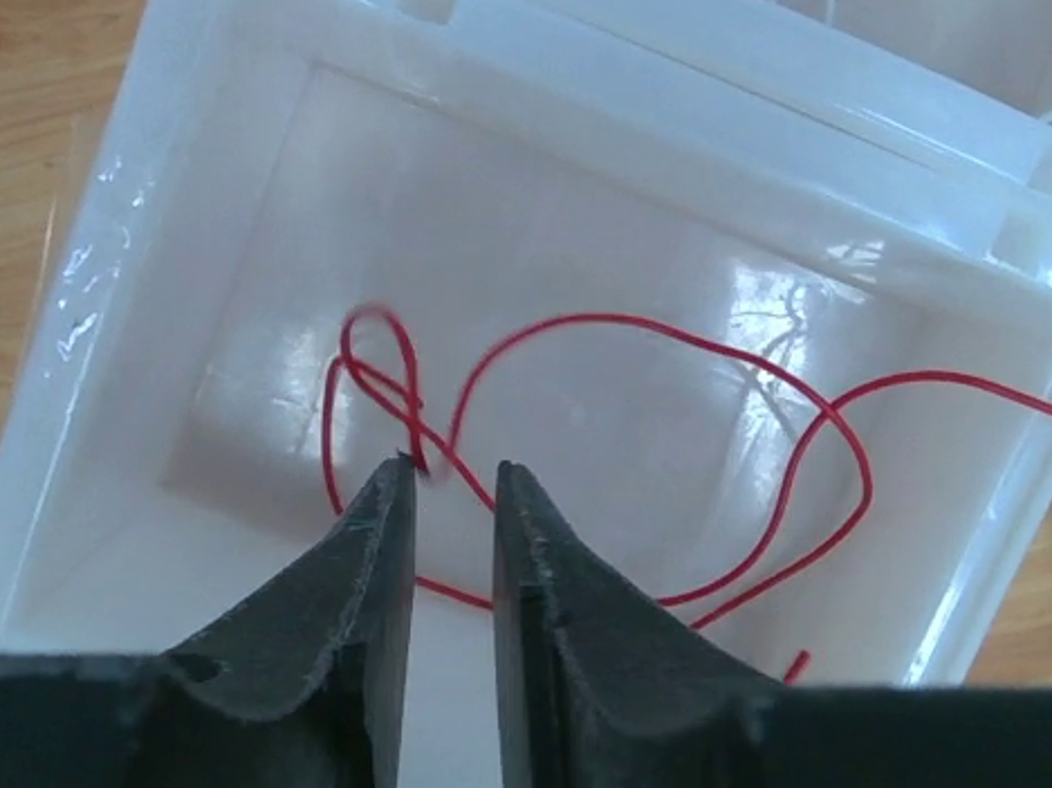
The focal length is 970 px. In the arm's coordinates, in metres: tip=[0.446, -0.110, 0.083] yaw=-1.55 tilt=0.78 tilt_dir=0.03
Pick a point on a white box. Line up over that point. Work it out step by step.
White box: pixel (146, 252)
Going straight down, the gripper lands at: (454, 416)
Error right in the image ≈ -0.043 m
Error up in the image ≈ 0.034 m
Image right, in the arm's axes = (cos(yaw), sin(yaw)) = (cos(-1.55), sin(-1.55)) = (0.021, -1.000)
Image up, in the arm's axes = (-sin(yaw), cos(yaw)) = (1.000, 0.021)
Move = error right × image right + error up × image up = -0.043 × (0.021, -1.000) + 0.034 × (1.000, 0.021) = (0.033, 0.044) m
New position = tip + move = (0.446, -0.110) + (0.033, 0.044) = (0.479, -0.066) m
Length of the move = √(0.033² + 0.044²) = 0.055 m
Lined up to begin with (within 0.02 m)? 0.055 ≥ 0.02, so no
